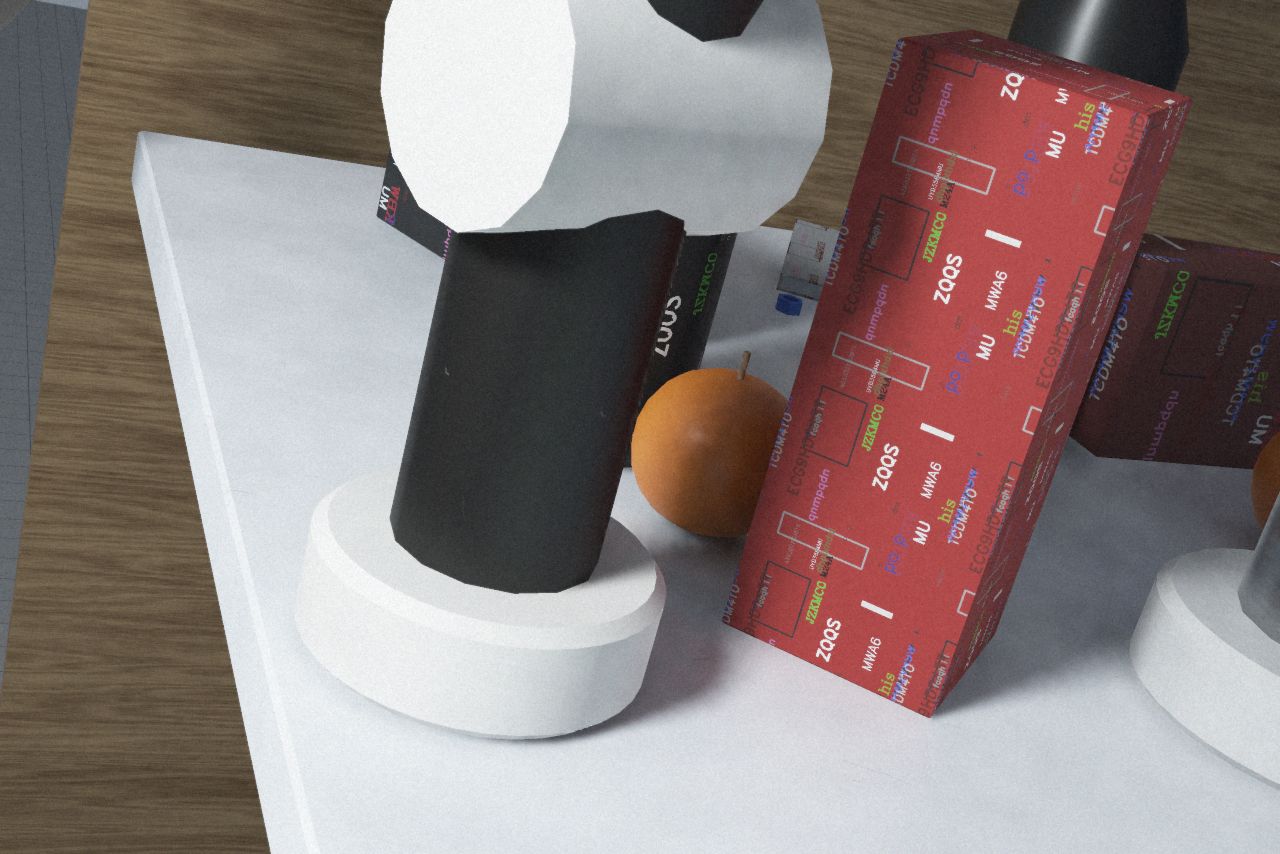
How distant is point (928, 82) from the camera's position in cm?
48.2

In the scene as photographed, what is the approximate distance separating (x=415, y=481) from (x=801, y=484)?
12.8 centimetres

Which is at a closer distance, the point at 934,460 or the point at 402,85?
the point at 402,85

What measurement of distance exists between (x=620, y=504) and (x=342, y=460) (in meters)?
0.100

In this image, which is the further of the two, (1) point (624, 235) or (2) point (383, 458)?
(2) point (383, 458)

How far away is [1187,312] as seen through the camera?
0.781 meters

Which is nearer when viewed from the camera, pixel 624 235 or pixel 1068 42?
pixel 624 235

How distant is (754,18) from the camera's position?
16.64 inches

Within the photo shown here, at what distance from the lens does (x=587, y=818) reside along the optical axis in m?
0.436

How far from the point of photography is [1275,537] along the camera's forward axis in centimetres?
56.7

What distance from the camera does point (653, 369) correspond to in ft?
2.061

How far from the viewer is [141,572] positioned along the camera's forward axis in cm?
138.1

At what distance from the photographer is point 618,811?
17.42 inches

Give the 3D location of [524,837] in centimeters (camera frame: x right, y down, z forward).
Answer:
(-2.8, 10.1, 42.3)

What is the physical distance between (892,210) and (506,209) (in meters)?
0.139

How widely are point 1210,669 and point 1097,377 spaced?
0.897 ft

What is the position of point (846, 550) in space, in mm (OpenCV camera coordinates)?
(64, 38, 527)
